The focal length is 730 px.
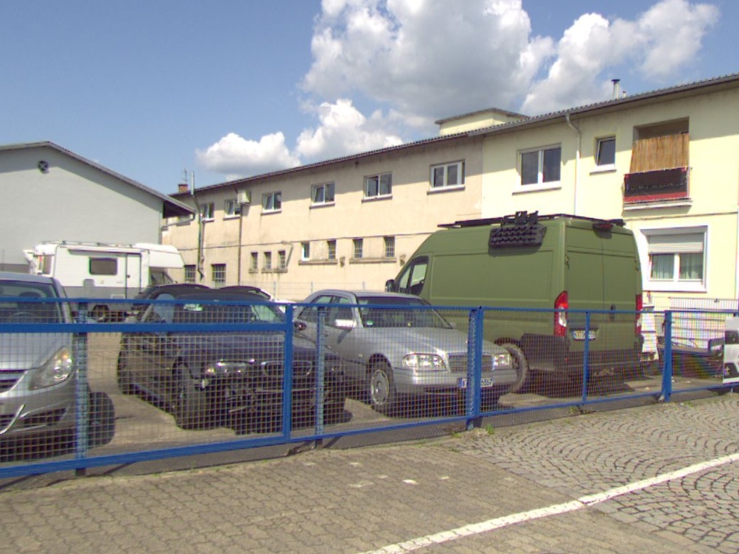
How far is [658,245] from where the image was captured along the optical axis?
69.8ft

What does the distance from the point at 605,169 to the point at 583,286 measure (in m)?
13.4

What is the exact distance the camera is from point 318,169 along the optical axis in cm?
3509

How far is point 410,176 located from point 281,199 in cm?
987

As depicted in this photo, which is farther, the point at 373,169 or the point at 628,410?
the point at 373,169

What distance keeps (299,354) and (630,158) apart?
17.6m

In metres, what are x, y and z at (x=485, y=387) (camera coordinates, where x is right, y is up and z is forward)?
(1.26, -1.16, 7.89)

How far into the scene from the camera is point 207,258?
144 ft

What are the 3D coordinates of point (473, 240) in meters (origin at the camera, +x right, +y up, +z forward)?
(1.66, 0.55, 11.54)

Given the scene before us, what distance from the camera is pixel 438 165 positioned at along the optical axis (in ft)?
94.6

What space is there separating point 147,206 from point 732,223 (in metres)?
25.6

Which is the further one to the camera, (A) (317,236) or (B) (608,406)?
(A) (317,236)

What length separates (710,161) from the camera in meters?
19.9

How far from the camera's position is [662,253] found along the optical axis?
21.5 metres

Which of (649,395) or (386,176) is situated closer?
(649,395)

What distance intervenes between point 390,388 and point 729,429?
384 cm

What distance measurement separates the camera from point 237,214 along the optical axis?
4143 cm

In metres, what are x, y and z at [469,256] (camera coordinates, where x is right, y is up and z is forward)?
(1.59, 0.32, 11.54)

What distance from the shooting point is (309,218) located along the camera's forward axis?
1402 inches

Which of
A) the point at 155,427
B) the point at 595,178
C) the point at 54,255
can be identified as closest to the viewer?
the point at 155,427

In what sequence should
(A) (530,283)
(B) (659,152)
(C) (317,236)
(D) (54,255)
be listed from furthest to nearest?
(C) (317,236) → (D) (54,255) → (B) (659,152) → (A) (530,283)

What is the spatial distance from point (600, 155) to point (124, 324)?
20268 mm

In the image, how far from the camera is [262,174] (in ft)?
125
